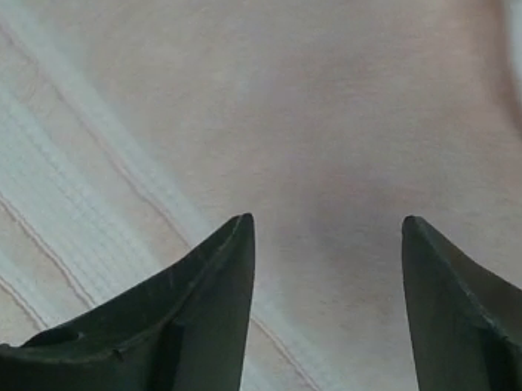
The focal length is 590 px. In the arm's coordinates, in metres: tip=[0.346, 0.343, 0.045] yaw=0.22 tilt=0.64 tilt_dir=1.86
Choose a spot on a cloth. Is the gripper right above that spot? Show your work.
Cloth: at (144, 18)
Going straight down, the gripper lands at: (333, 195)
Offset right in the image ≈ -0.054 m
Offset up in the image ≈ 0.053 m
Image right, in the arm's axes = (cos(yaw), sin(yaw)) = (cos(0.22), sin(0.22)) = (0.976, 0.218)
Image up, in the arm's axes = (-sin(yaw), cos(yaw)) = (-0.218, 0.976)
Move = offset right · image right + offset up · image up = -0.054 · (0.976, 0.218) + 0.053 · (-0.218, 0.976) = (-0.064, 0.040) m
Target = tip + move = (0.346, 0.343) + (-0.064, 0.040) = (0.282, 0.383) m
Distance to move = √((-0.064)² + 0.040²) = 0.075 m
Lined up (within 0.02 m)? 0.075 ≥ 0.02, so no
